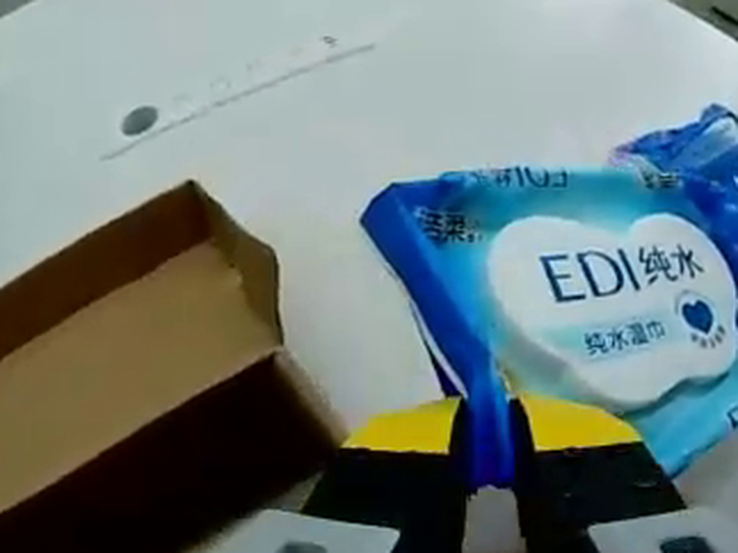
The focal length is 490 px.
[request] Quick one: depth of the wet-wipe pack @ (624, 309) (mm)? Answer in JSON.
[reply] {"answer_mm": 138}
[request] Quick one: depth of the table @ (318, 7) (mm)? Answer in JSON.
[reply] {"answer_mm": 506}
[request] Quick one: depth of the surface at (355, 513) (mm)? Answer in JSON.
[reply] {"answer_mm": 73}
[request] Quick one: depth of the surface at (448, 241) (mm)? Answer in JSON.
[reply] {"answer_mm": 141}
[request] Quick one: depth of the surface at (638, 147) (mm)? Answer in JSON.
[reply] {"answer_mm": 289}
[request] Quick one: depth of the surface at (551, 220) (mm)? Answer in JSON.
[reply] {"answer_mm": 152}
